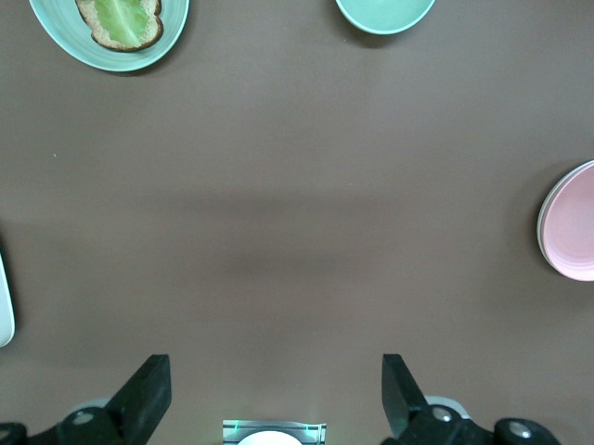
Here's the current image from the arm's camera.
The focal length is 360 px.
What's the distance to the pink plate near (573, 222) from the camera position? Measure in mm. Leave out the unit.
566

For this photo, is the spot at pixel (195, 304) or the spot at pixel (520, 98) closer to the camera?
spot at pixel (520, 98)

For this image, determine the depth of the spot at pixel (231, 360). Measure in mm. Leave out the unit.
633

